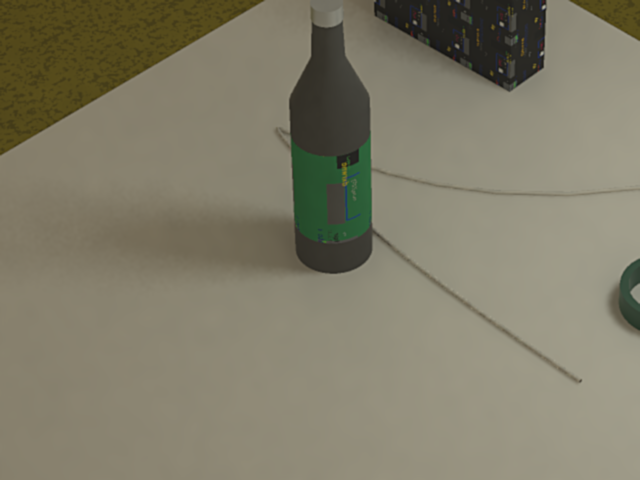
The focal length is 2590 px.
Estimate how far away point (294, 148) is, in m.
2.434
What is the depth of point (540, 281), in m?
2.498
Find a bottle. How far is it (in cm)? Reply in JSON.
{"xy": [331, 152], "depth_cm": 240.9}
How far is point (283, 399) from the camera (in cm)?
239.0
